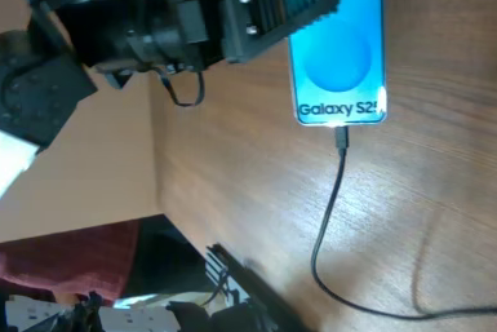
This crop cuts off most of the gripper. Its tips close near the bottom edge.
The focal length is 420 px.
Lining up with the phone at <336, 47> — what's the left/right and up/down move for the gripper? Right: 21 millimetres and up: 28 millimetres.
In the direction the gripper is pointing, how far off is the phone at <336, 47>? 241 millimetres.
